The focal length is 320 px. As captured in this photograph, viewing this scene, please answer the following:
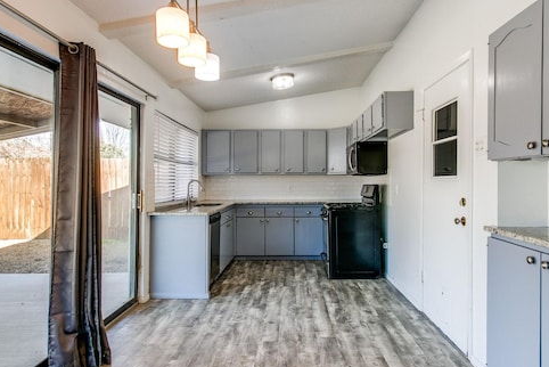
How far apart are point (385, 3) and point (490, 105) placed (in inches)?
62.4

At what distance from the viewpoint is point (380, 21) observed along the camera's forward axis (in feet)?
10.5

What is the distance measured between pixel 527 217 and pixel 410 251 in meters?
1.64

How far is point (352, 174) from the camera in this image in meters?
5.22

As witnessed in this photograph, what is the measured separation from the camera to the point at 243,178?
5847 mm

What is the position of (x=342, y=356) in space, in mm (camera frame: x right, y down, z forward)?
(491, 1241, 2307)

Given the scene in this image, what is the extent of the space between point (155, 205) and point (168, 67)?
1.55 metres

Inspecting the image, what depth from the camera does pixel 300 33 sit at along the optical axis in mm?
3184

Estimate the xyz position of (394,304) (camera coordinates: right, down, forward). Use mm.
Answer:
(1242, 1247, 3270)

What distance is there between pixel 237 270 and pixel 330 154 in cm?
246

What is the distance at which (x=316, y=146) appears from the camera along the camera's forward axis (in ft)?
18.1

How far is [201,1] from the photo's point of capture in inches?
95.4

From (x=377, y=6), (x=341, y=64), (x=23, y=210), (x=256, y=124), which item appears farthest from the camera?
(x=256, y=124)

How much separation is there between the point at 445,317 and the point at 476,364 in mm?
486

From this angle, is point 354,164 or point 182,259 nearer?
point 182,259

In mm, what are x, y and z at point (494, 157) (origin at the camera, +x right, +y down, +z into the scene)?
(1259, -147, 1777)

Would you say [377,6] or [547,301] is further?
[377,6]

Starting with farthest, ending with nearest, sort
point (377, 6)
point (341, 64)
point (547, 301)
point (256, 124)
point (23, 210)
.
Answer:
point (256, 124), point (341, 64), point (377, 6), point (23, 210), point (547, 301)

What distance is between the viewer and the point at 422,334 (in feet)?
8.58

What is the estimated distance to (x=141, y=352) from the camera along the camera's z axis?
244 centimetres

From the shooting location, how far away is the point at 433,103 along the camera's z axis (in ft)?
9.10

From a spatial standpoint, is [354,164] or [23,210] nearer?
[23,210]

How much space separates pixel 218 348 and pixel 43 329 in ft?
3.97
